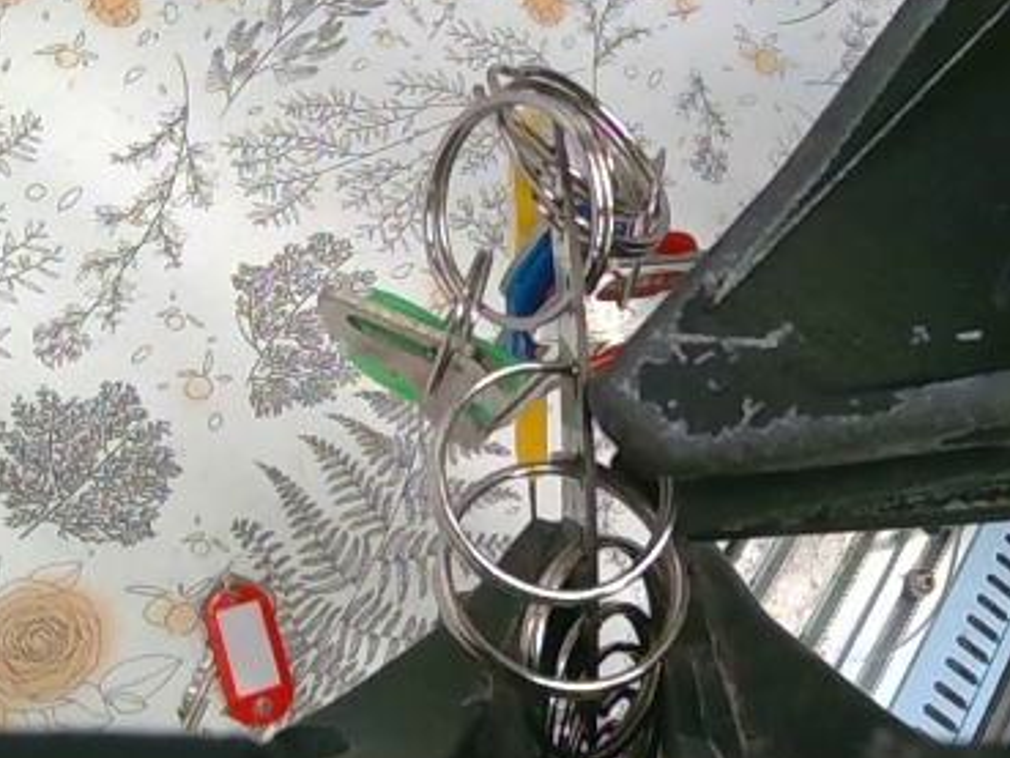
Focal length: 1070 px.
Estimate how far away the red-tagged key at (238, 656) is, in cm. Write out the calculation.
True span ≈ 2.3 cm
Opposite edges: (213, 663), (282, 646)
Apparent span = √((282 − 213)² + (663 − 646)²) = 71 px
Distance from the camera = focal length × true span / apparent span = 1070 × 2.3 / 71 = 34.7 cm
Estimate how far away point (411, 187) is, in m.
0.425
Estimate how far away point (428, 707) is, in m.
0.082
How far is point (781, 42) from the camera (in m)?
0.505
